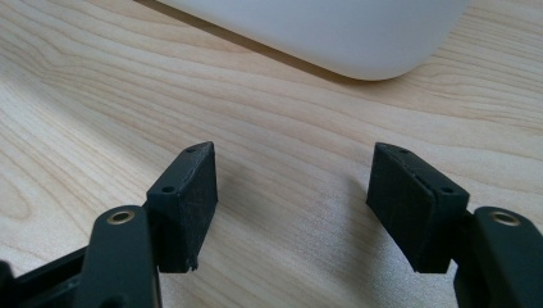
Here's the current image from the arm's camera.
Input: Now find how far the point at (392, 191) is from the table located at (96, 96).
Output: 13.3 centimeters or so.
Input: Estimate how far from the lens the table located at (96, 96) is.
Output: I'd say 13.1 centimeters.
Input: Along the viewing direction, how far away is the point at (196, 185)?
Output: That's 7.3 centimeters.
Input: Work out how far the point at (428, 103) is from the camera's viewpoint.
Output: The camera is 12.9 centimeters from the point at (428, 103).
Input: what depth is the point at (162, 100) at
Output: The depth is 13.0 centimeters.
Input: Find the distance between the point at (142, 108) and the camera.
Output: The depth is 12.7 centimeters.
